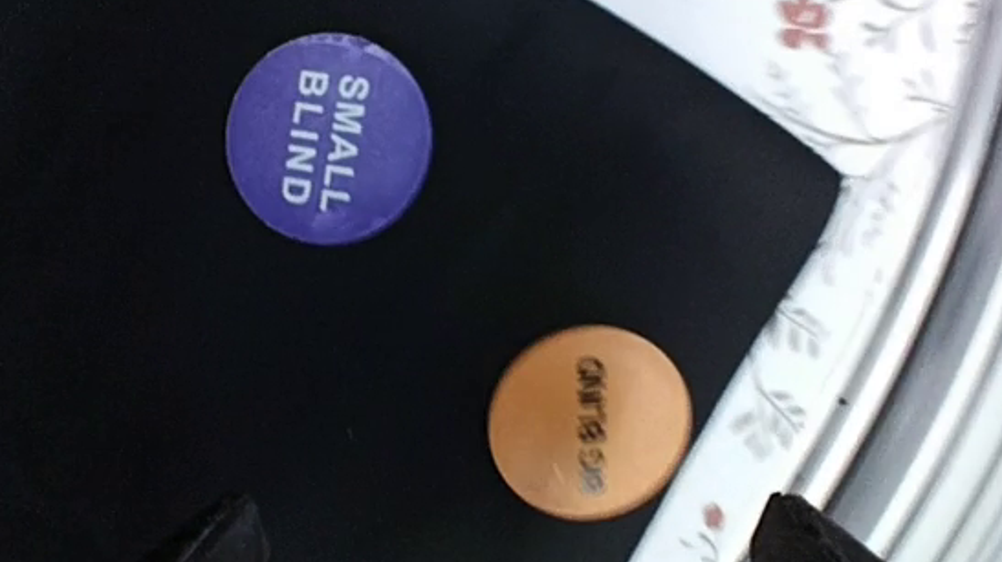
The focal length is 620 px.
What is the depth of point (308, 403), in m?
0.137
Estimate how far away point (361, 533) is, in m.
0.139
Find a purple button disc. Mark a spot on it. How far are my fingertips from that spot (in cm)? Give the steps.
Where the fingertips would meet: pixel (509, 536), depth ~ 9.4 cm
Purple button disc: pixel (326, 118), depth ~ 13.2 cm
Ahead = object depth - fingertip depth = 13.2 - 9.4 = 3.8 cm
Right of the fingertips ~ -4.0 cm
Down from the fingertips ~ -7.4 cm
Total distance = sqrt(ahead**2 + right**2 + down**2) = sqrt(3.8**2 + (-4.0)**2 + (-7.4)**2) = 9.2 cm
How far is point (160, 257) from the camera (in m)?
0.132
